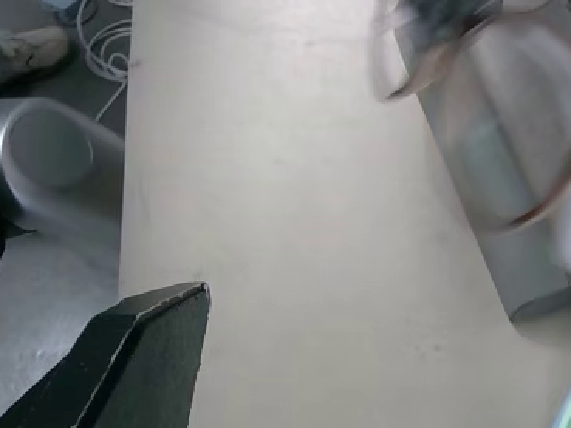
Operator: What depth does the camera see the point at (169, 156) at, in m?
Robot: approx. 0.263m
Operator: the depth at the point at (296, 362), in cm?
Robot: approx. 21.6cm
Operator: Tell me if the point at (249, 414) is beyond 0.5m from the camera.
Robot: no
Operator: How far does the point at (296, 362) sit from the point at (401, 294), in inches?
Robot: approx. 1.8in
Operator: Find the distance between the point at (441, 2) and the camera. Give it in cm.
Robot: approx. 15.6cm
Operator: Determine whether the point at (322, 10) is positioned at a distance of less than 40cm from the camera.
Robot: yes
